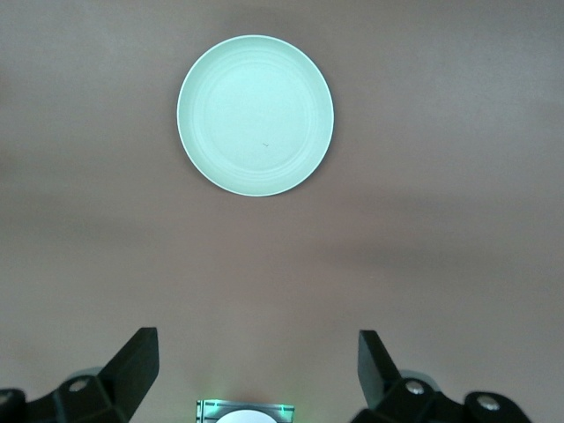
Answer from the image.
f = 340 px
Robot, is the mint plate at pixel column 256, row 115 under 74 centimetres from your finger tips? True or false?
True.
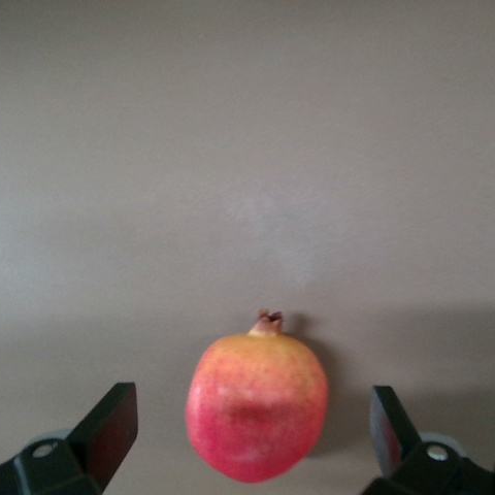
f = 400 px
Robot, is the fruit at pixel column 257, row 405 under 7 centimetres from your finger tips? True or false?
True.
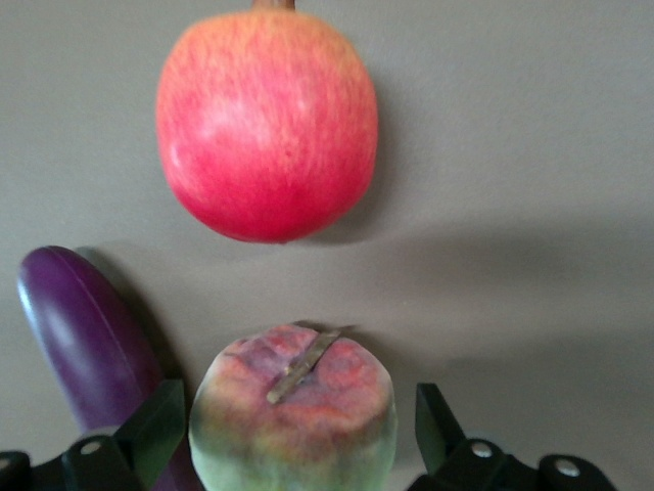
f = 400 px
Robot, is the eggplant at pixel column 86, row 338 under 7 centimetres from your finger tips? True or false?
False.
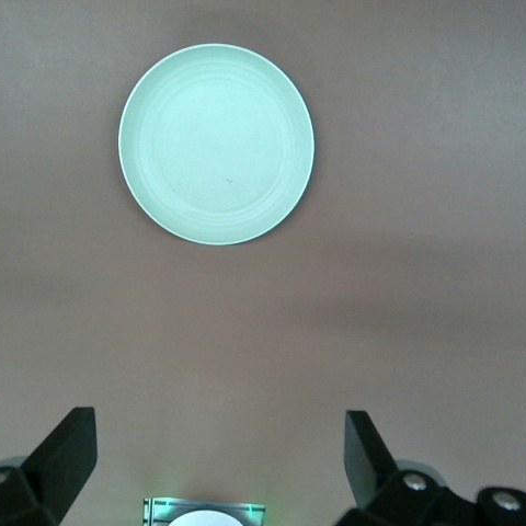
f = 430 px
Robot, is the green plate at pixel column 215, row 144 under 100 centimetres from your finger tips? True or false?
True.
